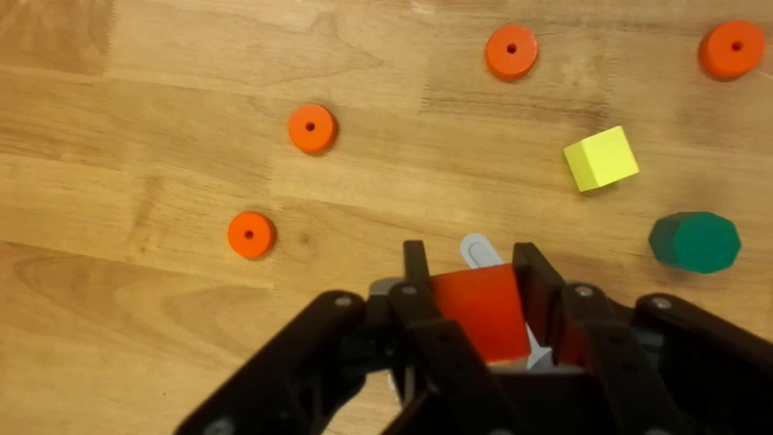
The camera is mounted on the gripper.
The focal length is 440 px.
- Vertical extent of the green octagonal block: 0.039 m
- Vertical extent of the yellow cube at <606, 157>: 0.029 m
